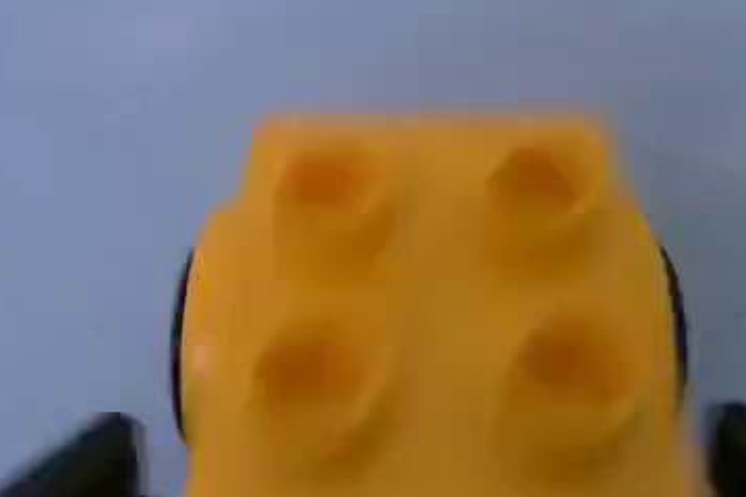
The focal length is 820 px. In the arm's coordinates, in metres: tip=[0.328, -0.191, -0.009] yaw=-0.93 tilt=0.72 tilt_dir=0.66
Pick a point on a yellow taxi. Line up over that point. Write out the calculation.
Yellow taxi: pixel (423, 336)
Spot straight below the gripper: (427, 454)
Error right in the picture ≈ 0.001 m
Error up in the picture ≈ 0.013 m
Picture right, in the arm's axes = (cos(yaw), sin(yaw)) = (cos(-0.93), sin(-0.93)) = (0.598, -0.802)
Picture up, in the arm's axes = (-sin(yaw), cos(yaw)) = (0.802, 0.598)
Move = error right × picture right + error up × picture up = 0.001 × (0.598, -0.802) + 0.013 × (0.802, 0.598) = (0.011, 0.007) m
Goal = tip + move = (0.328, -0.191) + (0.011, 0.007) = (0.339, -0.184) m
Length of the move = √(0.011² + 0.007²) = 0.013 m
Lined up to begin with (within 0.02 m)? 0.013 < 0.02, so yes
